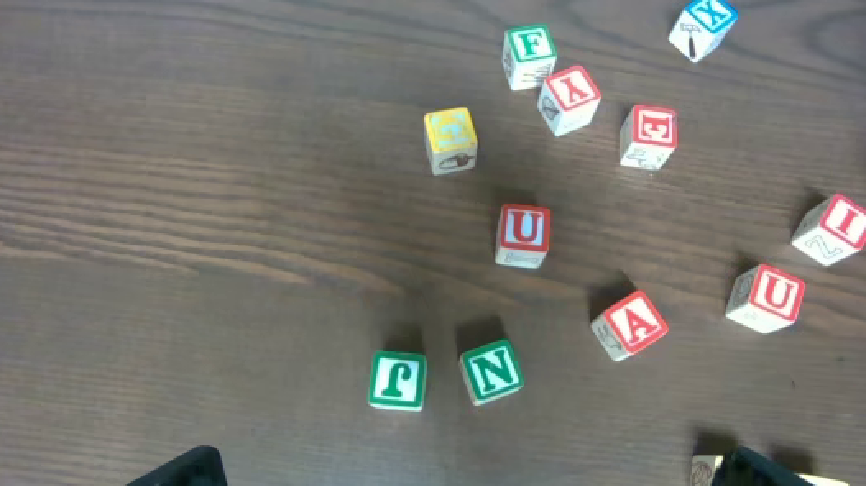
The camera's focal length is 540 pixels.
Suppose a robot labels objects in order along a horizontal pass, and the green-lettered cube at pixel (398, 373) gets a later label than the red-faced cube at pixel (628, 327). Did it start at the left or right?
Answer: right
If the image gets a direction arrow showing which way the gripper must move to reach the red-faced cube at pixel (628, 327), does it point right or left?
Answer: right
